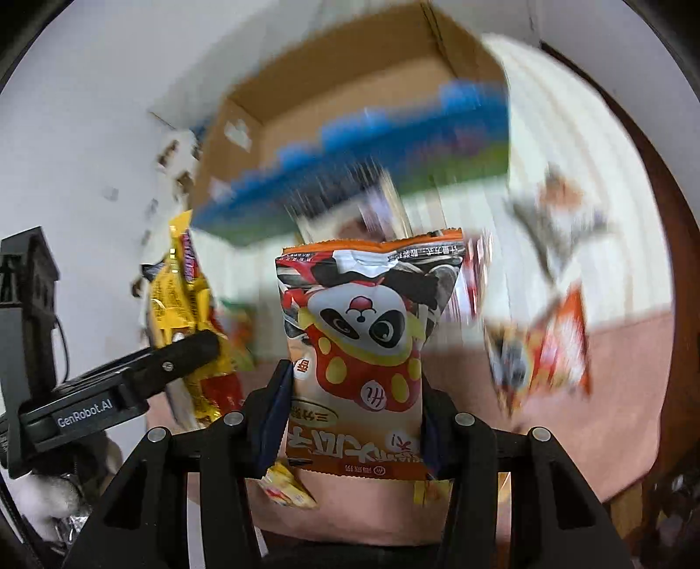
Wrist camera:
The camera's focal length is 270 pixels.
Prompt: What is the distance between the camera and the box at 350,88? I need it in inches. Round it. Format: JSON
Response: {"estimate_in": 11}

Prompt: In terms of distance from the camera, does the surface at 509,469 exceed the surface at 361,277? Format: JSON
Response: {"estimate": false}

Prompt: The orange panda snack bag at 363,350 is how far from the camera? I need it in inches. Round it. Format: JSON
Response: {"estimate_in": 4}

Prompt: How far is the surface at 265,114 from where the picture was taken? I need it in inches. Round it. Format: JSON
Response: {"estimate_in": 14}

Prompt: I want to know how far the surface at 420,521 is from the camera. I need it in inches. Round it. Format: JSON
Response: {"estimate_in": 8}

